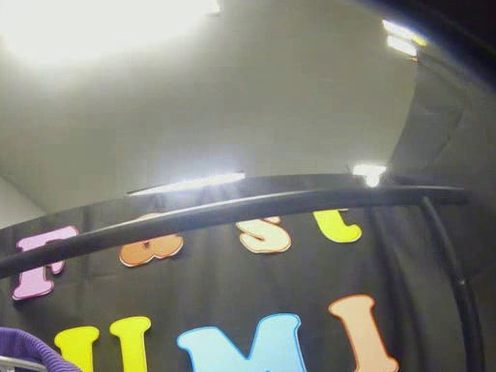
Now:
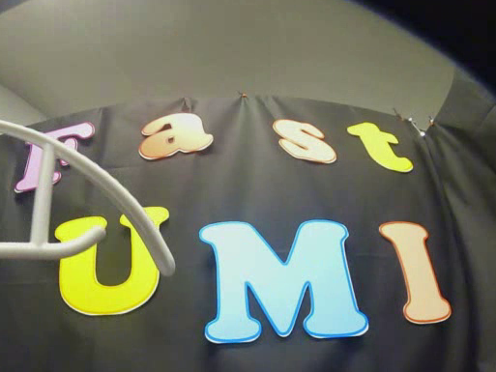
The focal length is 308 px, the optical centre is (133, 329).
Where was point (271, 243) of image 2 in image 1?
[235, 343]
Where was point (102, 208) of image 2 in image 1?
[93, 317]
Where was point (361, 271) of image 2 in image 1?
[312, 353]
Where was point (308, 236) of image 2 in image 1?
[266, 331]
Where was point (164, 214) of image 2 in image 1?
[146, 322]
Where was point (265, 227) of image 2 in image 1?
[230, 328]
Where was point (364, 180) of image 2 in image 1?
[315, 260]
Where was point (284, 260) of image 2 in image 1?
[247, 355]
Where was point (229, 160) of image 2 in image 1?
[198, 263]
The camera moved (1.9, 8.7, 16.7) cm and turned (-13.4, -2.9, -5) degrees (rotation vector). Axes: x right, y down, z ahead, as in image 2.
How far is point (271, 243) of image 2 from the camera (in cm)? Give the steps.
Match in image 1: (235, 343)
Lens distortion: too large to triangulate
Estimated depth ≈ 59.2 cm
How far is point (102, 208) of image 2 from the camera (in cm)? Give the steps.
Match in image 1: (93, 317)
Lens distortion: too large to triangulate
Estimated depth ≈ 75.5 cm
